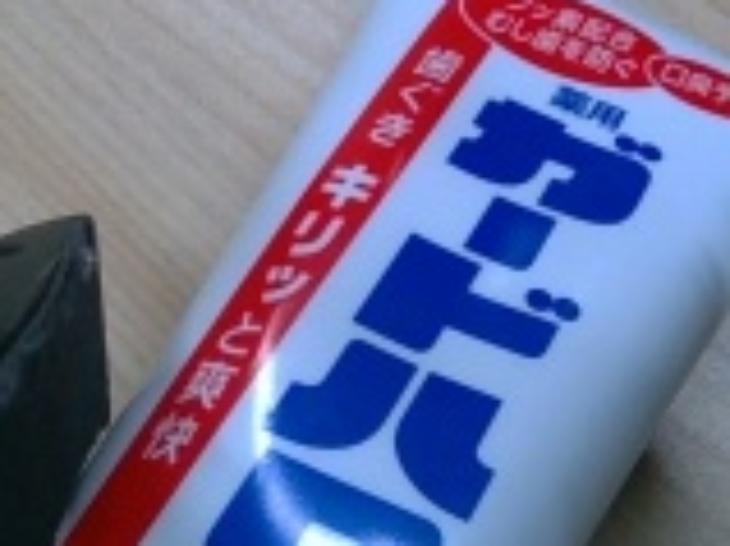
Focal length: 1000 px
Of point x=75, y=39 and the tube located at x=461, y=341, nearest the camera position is the tube located at x=461, y=341.
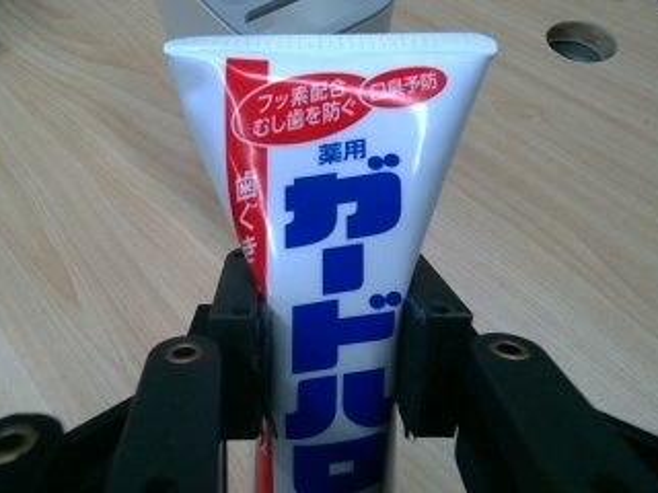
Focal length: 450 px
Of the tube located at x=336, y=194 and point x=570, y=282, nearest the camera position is the tube located at x=336, y=194.
